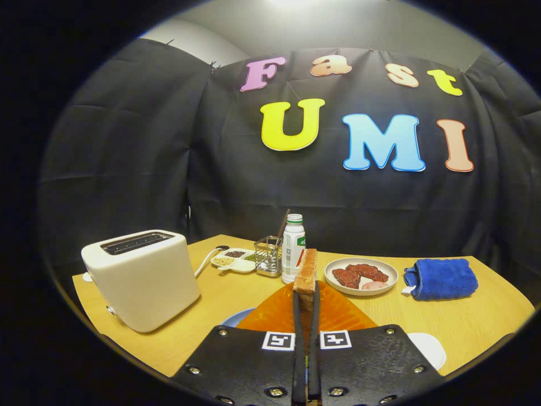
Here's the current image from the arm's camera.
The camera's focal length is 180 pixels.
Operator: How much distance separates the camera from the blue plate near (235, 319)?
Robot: 0.238 meters.
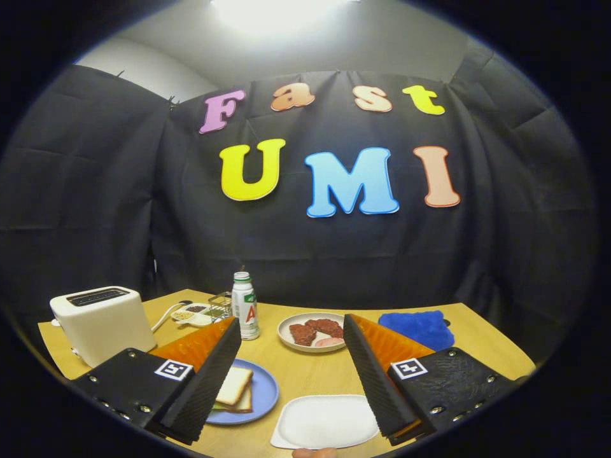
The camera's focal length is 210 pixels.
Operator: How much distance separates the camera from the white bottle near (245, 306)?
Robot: 0.443 meters.
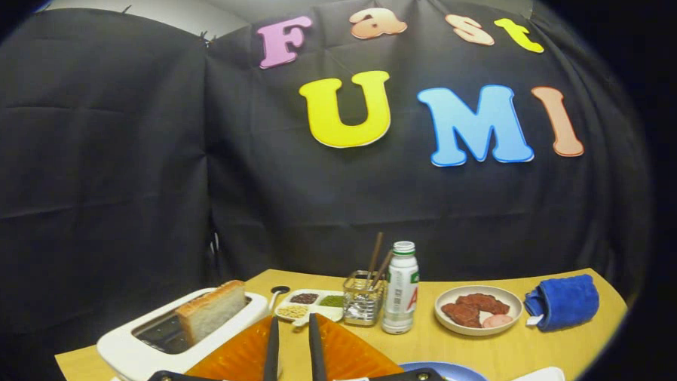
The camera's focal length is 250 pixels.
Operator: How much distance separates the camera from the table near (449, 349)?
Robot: 0.309 meters.
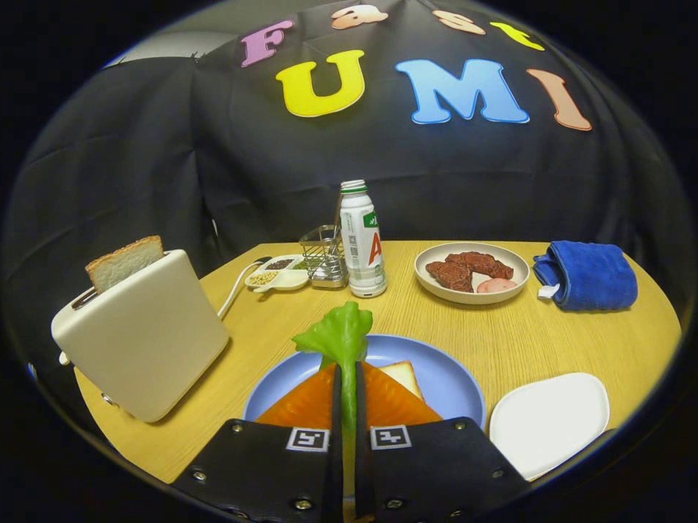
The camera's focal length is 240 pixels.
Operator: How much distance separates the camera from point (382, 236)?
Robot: 0.713 meters.
